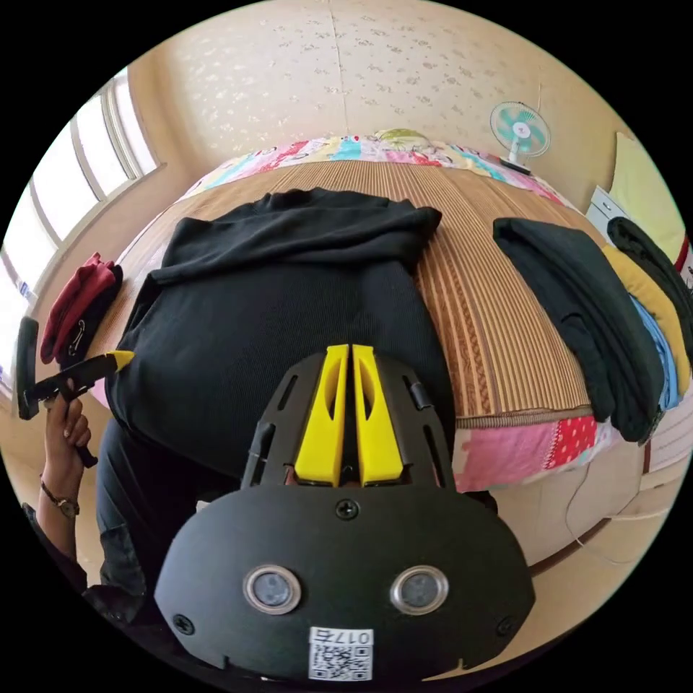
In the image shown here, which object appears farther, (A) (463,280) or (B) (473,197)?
(B) (473,197)

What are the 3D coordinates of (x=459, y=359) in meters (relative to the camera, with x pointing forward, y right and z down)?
(0.185, 0.111, 0.005)

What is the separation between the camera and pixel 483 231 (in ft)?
0.968

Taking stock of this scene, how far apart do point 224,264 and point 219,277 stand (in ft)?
0.069

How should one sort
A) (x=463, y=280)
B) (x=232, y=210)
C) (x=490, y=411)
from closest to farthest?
(x=490, y=411), (x=463, y=280), (x=232, y=210)

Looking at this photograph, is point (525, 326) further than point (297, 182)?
No

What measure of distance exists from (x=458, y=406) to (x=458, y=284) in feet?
0.527

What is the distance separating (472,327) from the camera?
0.658ft

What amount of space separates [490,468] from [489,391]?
7.6cm

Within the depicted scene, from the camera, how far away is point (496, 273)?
0.790ft

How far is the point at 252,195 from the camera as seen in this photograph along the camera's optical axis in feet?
1.471

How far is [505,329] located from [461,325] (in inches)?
2.37

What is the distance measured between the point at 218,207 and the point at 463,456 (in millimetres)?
800

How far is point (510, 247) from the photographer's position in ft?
0.801

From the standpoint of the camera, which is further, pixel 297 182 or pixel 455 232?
pixel 297 182

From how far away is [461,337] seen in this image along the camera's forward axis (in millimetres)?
196

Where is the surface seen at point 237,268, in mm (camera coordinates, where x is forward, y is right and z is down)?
(238, -150, -116)

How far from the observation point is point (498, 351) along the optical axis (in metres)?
0.184

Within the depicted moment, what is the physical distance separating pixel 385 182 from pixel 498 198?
0.349m

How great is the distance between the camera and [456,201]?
0.359 metres

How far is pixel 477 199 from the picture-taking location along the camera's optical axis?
1.213 ft

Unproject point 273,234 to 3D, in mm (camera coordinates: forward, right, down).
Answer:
(255, -108, -173)

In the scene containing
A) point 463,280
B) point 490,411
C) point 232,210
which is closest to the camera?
point 490,411
